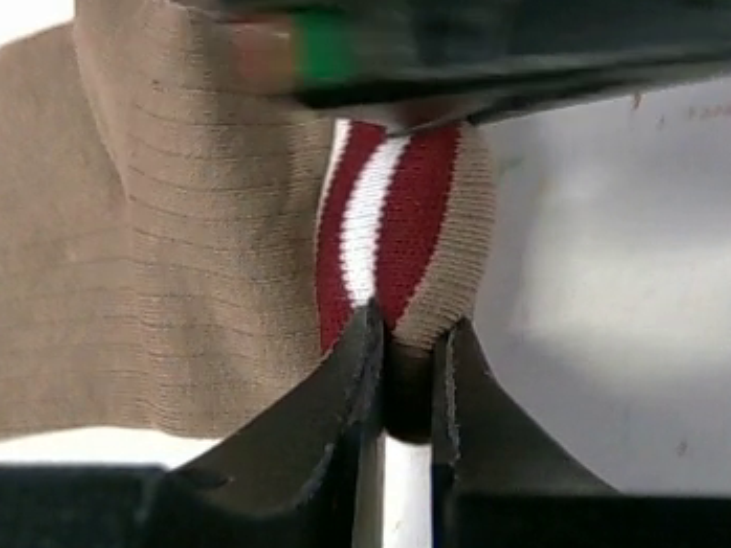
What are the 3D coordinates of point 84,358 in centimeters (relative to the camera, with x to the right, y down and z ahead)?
(-5.9, 1.8, 18.1)

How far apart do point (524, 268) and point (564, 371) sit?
21mm

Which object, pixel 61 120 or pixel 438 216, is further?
pixel 61 120

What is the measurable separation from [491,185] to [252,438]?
66mm

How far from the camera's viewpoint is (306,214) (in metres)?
0.158

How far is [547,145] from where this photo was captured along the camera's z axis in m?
0.159

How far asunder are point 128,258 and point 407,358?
0.266 feet

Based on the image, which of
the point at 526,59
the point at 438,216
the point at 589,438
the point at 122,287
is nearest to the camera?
the point at 526,59

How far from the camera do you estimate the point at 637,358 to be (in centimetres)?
15.4

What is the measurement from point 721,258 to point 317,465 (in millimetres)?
102

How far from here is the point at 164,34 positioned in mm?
161

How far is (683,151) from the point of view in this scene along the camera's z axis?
0.499 ft

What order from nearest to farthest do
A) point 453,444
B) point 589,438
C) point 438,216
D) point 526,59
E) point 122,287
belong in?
point 526,59 → point 453,444 → point 438,216 → point 589,438 → point 122,287

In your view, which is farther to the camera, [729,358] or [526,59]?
[729,358]

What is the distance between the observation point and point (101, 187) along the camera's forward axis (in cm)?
17.9

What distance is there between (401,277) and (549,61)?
0.252 feet

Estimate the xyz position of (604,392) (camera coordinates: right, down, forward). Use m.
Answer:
(0.046, 0.023, 0.156)

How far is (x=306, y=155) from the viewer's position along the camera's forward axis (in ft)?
0.520

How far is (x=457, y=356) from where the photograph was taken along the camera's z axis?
0.386 feet

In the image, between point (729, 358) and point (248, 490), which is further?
point (729, 358)

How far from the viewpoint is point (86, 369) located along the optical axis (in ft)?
0.593

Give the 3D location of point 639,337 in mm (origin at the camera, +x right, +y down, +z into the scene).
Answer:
(53, 12, 154)

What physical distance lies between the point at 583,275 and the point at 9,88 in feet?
0.429
